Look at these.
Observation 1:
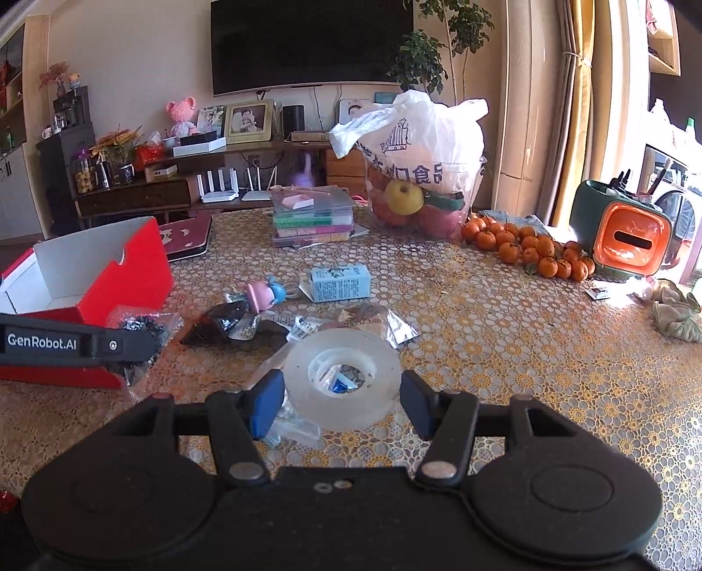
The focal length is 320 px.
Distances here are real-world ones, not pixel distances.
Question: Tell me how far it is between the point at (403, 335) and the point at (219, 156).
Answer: Looks like 188.8cm.

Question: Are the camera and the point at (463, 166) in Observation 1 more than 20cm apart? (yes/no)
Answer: yes

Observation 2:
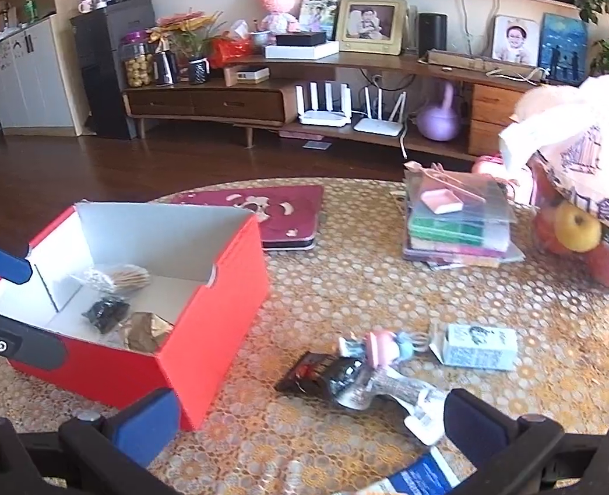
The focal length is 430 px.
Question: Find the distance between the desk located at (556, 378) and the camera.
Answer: Estimated at 37.7cm.

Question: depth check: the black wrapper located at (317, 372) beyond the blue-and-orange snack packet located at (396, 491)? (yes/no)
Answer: yes

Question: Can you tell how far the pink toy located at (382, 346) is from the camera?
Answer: Depth: 39.4cm.

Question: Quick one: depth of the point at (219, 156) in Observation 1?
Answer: Roughly 176.3cm.

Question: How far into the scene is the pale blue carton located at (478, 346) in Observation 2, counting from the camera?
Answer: 38.5cm from the camera.

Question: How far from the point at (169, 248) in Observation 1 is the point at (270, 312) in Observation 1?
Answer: Straight line: 28.1cm.

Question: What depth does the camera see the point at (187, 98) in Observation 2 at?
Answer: 223.7cm or so.

